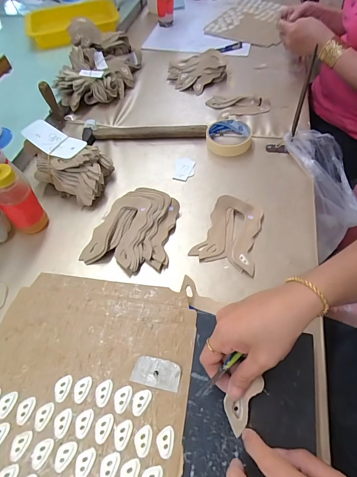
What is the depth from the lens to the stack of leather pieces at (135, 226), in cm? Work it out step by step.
Opposite edges: (150, 188), (128, 275)
Physical span across the view ≈ 13.9 cm
Apparent span = √((150 − 128)² + (275 − 188)²) = 90 px
Focal length ≈ 310 px
Depth = focal length × physical span ÷ apparent span = 310 × 13.9 ÷ 90 = 47.9 cm
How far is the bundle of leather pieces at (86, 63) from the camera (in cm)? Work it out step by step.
Opposite edges: (97, 27), (73, 112)
Physical span across the view ≈ 20.8 cm
Apparent span = √((97 − 73)² + (112 − 27)²) = 88 px
Depth = focal length × physical span ÷ apparent span = 310 × 20.8 ÷ 88 = 73.3 cm
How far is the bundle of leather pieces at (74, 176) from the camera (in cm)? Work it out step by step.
Opposite edges: (34, 172), (113, 171)
Physical span across the view ≈ 13.8 cm
Apparent span = √((113 − 34)² + (172 − 171)²) = 79 px
Depth = focal length × physical span ÷ apparent span = 310 × 13.8 ÷ 79 = 54.2 cm
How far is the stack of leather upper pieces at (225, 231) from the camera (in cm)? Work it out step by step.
Opposite edges: (228, 195), (208, 262)
Physical span across the view ≈ 10.6 cm
Apparent span = √((228 − 208)² + (262 − 195)²) = 70 px
Depth = focal length × physical span ÷ apparent span = 310 × 10.6 ÷ 70 = 46.9 cm
